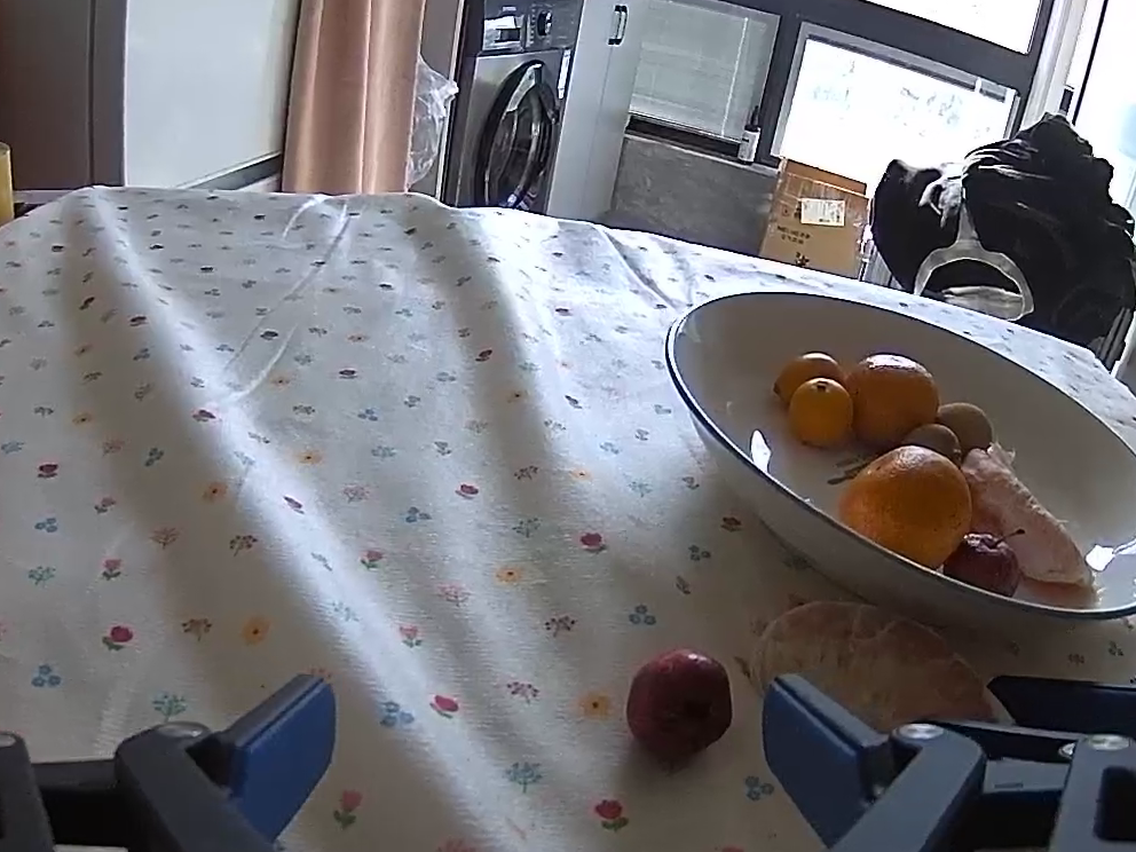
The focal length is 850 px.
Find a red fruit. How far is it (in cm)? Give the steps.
Position in the image: (679, 705)
Edges: (632, 733), (726, 673)
Apparent size = sqrt((726 - 632)^2 + (733 - 673)^2) = 112 px
Real size ≈ 2.6 cm
Depth = focal length * real size / apparent size = 850 * 2.6 / 112 = 19.7 cm
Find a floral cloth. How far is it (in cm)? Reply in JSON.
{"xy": [164, 452], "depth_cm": 24.4}
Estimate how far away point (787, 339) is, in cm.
35.4
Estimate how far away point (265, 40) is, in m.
0.99
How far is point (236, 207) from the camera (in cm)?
46.0
